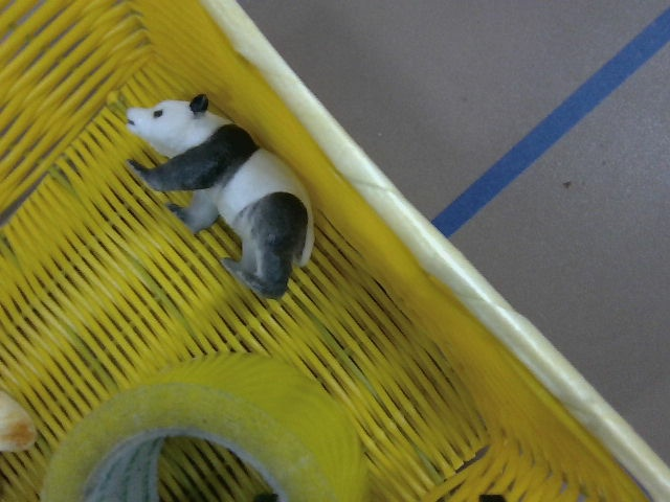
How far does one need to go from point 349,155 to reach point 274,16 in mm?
113

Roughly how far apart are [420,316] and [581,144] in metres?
0.096

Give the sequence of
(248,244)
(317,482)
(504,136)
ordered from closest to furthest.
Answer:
(317,482) < (248,244) < (504,136)

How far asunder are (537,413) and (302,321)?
0.096 metres

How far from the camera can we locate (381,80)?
0.676 feet

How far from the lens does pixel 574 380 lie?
12.4cm

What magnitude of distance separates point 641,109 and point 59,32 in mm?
231

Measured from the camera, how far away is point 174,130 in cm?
17.6

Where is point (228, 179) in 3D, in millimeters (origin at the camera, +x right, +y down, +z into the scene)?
(-39, -25, 175)

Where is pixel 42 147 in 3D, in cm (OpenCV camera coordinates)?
(-12.8, -4.4, 21.0)

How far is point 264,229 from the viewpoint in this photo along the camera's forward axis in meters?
0.170

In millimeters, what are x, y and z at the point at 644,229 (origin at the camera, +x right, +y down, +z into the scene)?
(123, -8, 192)

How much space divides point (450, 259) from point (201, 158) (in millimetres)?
96

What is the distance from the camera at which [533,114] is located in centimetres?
19.8

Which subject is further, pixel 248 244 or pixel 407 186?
pixel 407 186

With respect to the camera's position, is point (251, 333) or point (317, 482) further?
point (251, 333)

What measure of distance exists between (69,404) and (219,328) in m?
0.079

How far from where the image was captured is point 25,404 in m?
0.219

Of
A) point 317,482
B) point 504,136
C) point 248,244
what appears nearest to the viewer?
point 317,482

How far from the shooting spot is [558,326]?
0.643 ft

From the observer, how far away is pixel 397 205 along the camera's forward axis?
13.3 cm

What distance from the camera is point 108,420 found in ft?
0.534
